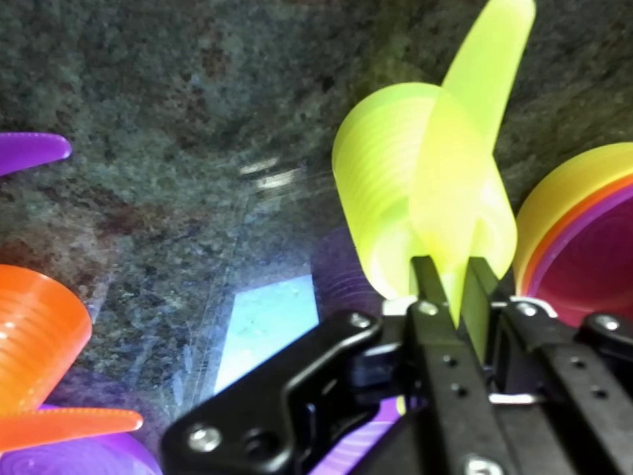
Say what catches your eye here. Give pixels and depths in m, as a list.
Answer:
- lime-green plastic knife (489,63): 0.125 m

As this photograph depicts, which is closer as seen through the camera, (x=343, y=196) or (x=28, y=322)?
(x=343, y=196)

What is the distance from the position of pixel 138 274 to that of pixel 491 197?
7.93 inches

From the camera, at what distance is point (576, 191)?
202 mm

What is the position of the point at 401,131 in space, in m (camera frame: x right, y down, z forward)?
(0.034, -0.042, 0.189)

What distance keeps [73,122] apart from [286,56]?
10.3 centimetres

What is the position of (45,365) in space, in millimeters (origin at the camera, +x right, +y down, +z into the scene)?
(-140, 67, 265)

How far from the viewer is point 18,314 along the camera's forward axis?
0.261m

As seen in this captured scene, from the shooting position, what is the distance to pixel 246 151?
23.9cm

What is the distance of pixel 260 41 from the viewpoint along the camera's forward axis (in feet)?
0.689

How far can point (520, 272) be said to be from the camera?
0.220 metres

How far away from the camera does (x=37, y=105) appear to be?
0.228 meters

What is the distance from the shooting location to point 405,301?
0.143m

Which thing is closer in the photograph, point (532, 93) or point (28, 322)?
point (532, 93)

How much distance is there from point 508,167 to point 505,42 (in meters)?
0.131

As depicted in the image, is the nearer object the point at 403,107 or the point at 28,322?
the point at 403,107

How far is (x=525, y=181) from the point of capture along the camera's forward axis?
0.245 metres

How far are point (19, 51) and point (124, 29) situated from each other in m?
0.046
